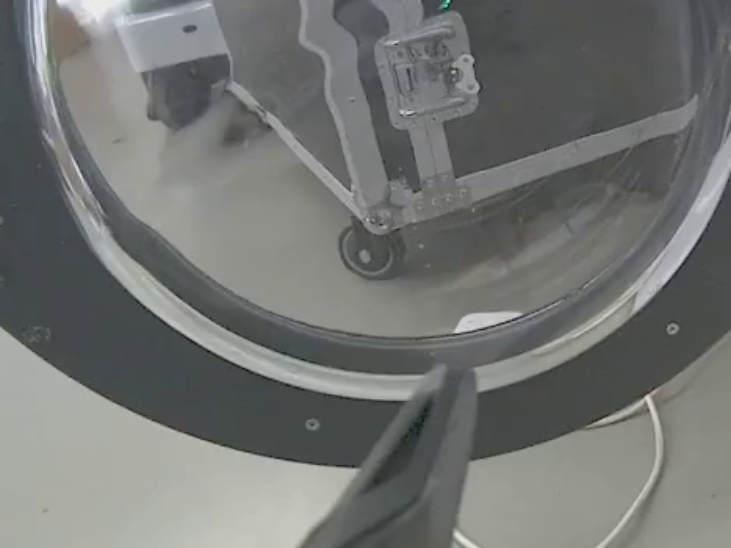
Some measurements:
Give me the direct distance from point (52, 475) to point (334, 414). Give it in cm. approximately 65 centimetres
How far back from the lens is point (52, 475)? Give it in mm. approximately 984 millimetres
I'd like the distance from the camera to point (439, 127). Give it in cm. approximately 34 centimetres
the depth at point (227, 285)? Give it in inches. approximately 15 inches
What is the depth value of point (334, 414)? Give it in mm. approximately 440 millimetres
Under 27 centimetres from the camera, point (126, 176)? no
